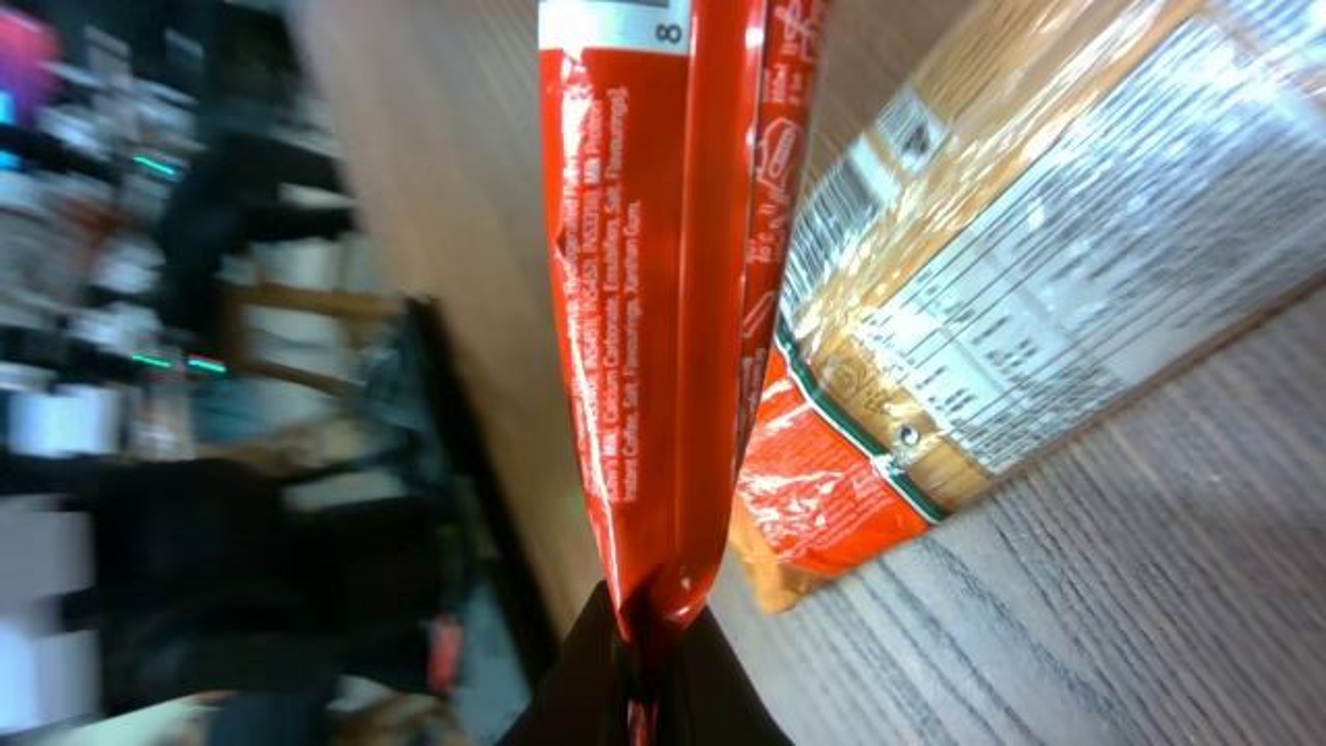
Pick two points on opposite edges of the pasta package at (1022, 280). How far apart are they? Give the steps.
Real size: about 8.4 cm
Edge pixels: (900, 89), (1105, 411)
Apparent size = sqrt((1105 - 900)^2 + (411 - 89)^2) = 382 px
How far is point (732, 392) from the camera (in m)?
0.07
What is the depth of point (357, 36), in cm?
51.6
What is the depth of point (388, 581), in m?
0.29
